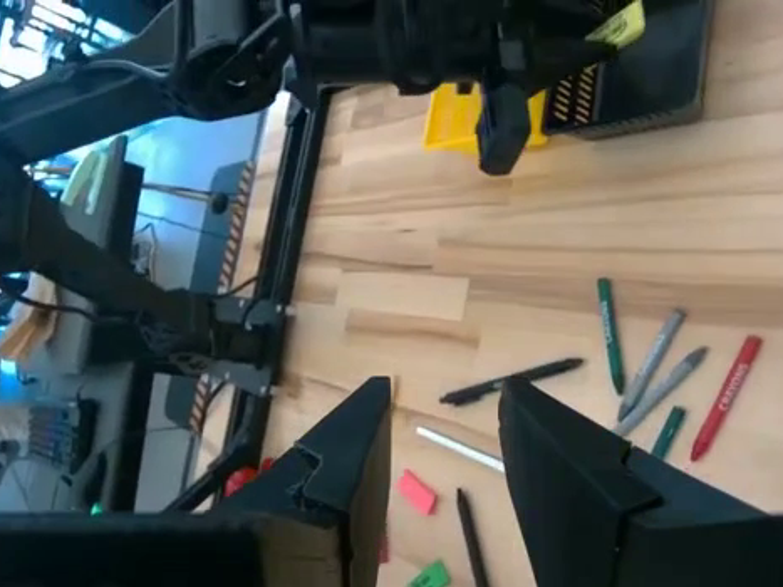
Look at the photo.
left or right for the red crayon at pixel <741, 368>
right

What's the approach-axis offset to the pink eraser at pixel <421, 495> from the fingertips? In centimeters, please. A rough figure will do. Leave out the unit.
32

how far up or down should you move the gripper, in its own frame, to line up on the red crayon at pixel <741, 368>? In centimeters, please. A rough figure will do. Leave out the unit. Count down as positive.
10

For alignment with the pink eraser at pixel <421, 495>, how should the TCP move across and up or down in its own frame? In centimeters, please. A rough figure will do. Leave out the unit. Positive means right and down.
1, 29

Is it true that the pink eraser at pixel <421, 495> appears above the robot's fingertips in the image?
no

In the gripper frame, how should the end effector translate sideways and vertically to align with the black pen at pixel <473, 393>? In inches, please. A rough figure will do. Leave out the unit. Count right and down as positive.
2, 7

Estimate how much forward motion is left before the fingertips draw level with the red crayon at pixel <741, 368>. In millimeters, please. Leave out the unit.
206

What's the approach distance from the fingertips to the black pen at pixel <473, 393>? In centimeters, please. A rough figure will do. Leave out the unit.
33

